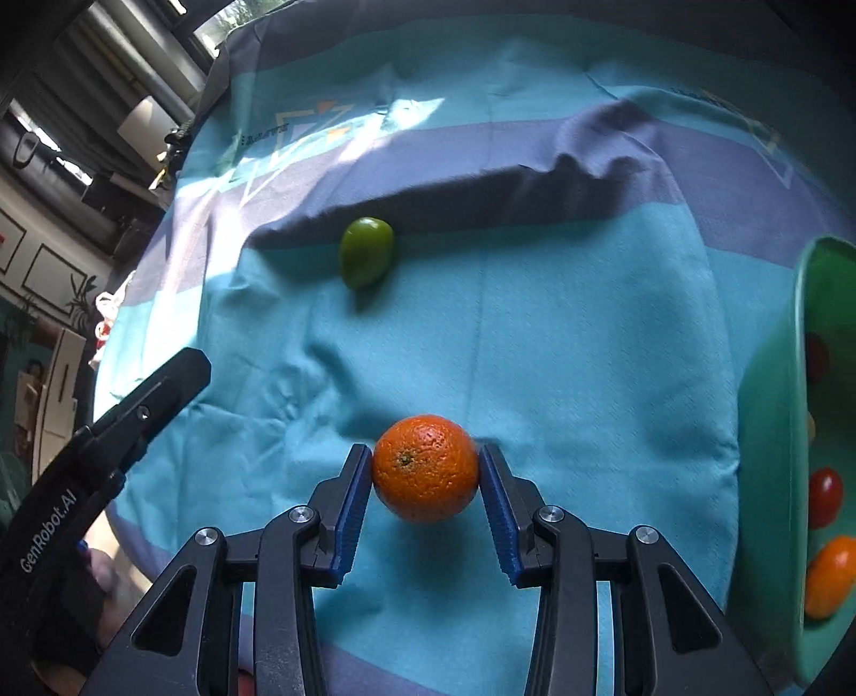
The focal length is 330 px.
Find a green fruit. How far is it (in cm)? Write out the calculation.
Position in the image: (368, 258)
Edge pixels: (339, 254), (394, 254)
Apparent size = 394 - 339 = 55 px
True size ≈ 3.3 cm
Depth = focal length × true size / apparent size = 330 × 3.3 / 55 = 19.8 cm
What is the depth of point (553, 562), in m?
0.063
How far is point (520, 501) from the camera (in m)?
0.084
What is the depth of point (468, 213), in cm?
18.4
